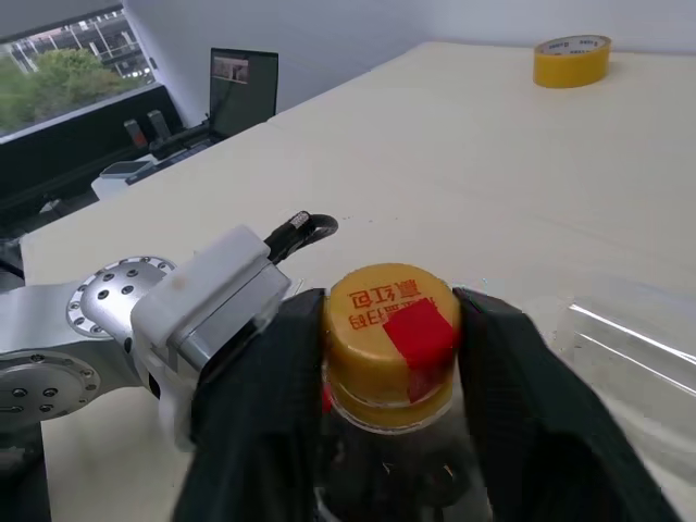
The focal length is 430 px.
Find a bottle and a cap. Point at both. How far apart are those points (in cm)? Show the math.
Bottle: at (411, 412), depth ~ 9.0 cm
Cap: at (393, 314), depth ~ 8.6 cm
Offset in the image plane ~ 2.1 cm
Depth offset = 9.0 - 8.6 = 0.4 cm
Straight-line distance = sqrt(offset in the image plane**2 + depth offset**2) = sqrt(2.1**2 + 0.4**2) = 2.1 cm
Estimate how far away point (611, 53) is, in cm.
56.0
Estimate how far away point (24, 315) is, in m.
0.207
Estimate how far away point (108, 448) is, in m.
0.272
